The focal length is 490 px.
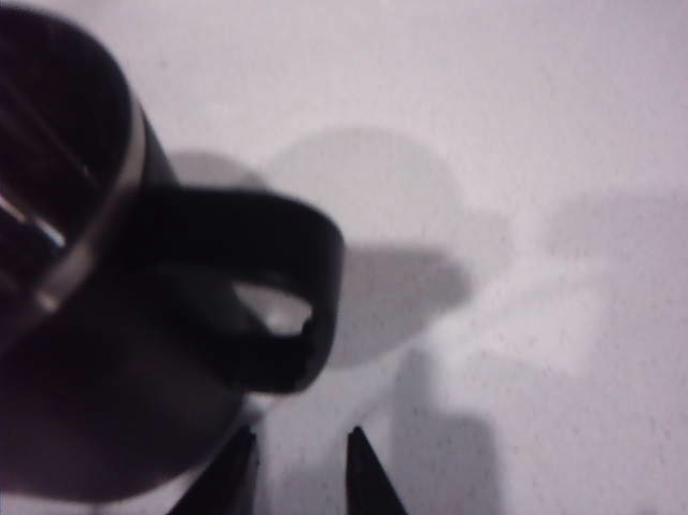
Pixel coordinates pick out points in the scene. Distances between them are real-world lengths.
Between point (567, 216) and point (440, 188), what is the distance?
0.052 meters

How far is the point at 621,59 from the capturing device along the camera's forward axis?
24.6cm

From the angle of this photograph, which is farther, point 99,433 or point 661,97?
point 661,97

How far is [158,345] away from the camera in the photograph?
9.6cm

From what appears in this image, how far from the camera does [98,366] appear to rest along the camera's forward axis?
83mm

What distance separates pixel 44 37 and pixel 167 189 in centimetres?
5.0

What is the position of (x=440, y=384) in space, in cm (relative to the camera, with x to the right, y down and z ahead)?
(3.2, 4.3, 16.4)

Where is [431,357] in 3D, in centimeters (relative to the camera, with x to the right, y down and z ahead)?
(3.0, 3.5, 16.9)

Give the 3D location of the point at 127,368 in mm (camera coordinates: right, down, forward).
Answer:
(-39, 20, 90)

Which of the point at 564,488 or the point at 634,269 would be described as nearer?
the point at 564,488

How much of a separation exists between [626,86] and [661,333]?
130 mm

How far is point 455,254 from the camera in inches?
7.48

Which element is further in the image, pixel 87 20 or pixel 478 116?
pixel 87 20

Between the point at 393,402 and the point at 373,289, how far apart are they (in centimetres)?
4.2

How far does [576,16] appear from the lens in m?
0.266

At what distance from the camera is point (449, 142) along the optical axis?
221 mm

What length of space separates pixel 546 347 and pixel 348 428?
0.074 metres

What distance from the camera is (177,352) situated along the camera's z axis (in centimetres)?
10.4

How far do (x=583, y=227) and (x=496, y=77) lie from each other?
93mm

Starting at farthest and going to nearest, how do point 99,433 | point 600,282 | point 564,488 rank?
point 600,282 → point 564,488 → point 99,433

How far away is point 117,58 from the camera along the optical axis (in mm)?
257

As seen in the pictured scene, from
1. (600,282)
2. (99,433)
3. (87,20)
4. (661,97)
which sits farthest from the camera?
(87,20)

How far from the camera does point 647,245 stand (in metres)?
0.189
